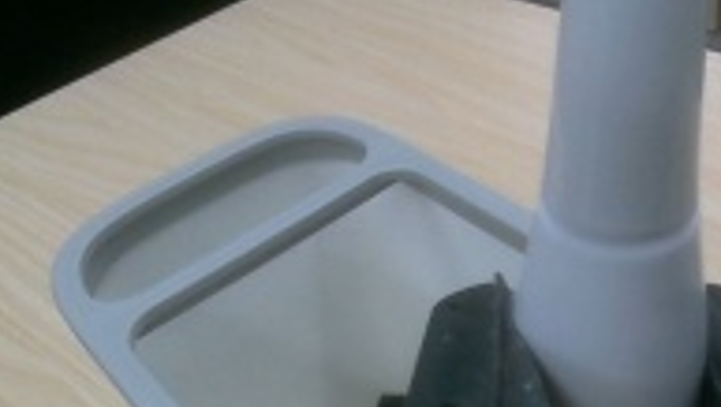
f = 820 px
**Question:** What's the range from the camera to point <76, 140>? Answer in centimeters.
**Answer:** 47.1cm

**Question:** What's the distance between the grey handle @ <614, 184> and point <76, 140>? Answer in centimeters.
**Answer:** 43.1cm

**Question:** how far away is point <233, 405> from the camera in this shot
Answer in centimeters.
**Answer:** 18.3cm

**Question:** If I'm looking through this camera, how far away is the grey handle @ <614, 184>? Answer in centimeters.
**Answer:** 7.6cm

